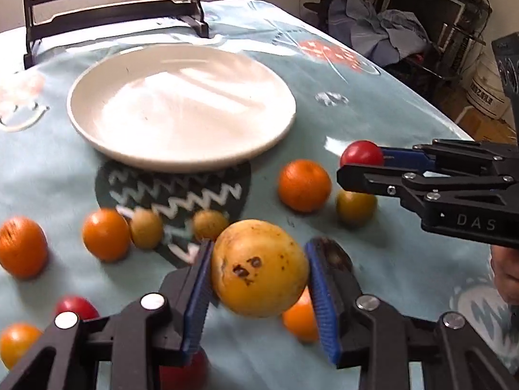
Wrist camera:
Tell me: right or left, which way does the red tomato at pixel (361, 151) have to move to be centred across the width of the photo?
left
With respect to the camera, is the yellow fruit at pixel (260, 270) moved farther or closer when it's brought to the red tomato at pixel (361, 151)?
farther
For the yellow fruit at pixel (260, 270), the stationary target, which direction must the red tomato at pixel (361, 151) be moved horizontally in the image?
left
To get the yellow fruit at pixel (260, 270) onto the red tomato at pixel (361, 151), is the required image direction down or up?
up
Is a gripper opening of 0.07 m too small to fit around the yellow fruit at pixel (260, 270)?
No.
